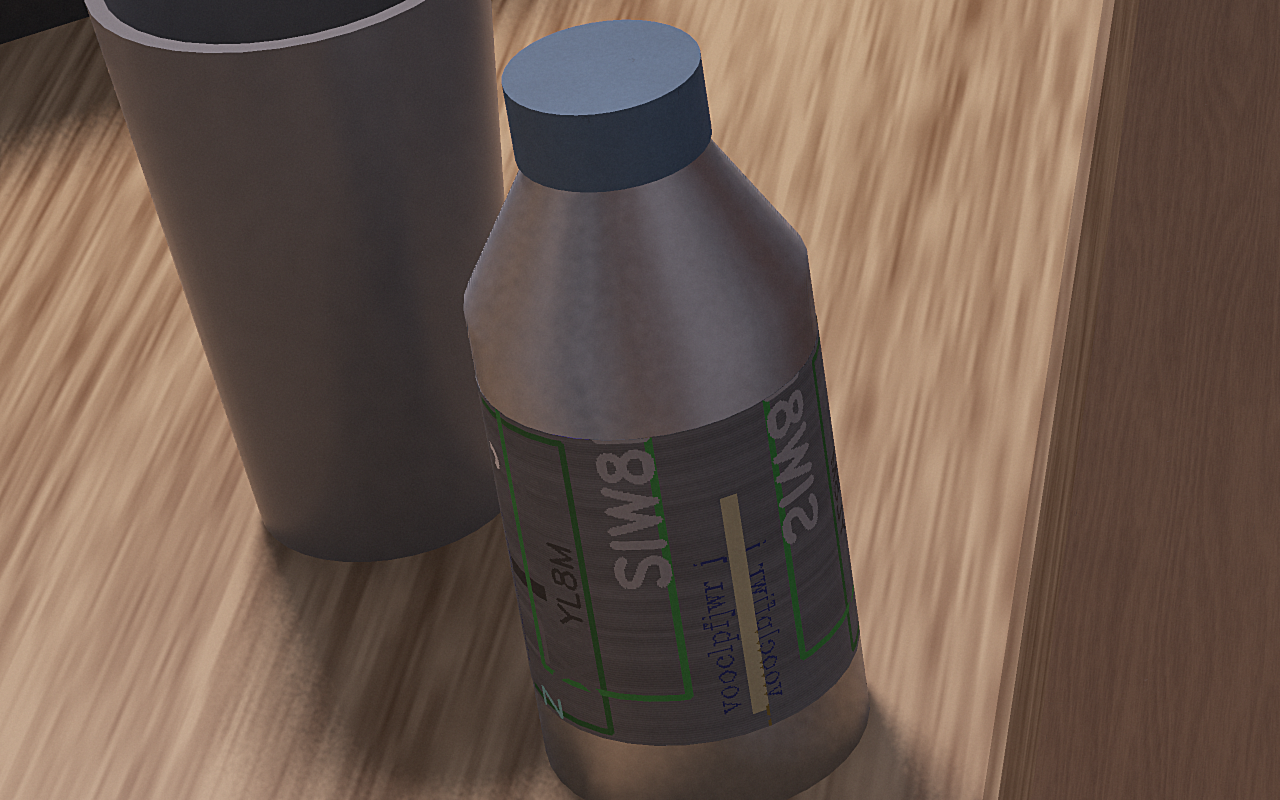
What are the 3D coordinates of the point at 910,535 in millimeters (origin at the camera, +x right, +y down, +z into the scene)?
(46, 23, 755)

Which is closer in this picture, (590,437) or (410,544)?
(590,437)

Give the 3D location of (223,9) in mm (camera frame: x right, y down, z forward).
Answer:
(-73, -68, 769)

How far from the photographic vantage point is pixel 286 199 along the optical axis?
28.56 inches

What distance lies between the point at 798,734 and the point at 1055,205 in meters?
0.186

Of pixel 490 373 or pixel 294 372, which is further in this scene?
pixel 294 372

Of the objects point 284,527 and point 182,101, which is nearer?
point 182,101

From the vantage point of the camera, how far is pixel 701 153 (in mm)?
655

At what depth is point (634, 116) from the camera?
64.3 centimetres

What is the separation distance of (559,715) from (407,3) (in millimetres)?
118

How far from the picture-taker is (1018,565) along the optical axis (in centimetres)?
74.3

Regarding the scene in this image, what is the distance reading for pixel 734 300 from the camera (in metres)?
0.655

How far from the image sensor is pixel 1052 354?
2.624 ft

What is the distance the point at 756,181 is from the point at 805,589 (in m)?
0.201

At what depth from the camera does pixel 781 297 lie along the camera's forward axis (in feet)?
2.166

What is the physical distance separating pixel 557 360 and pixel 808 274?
4.3 cm

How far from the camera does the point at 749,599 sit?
675 mm

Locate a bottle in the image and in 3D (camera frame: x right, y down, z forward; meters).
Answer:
(661, 438), at (0.003, 0.006, 0.657)
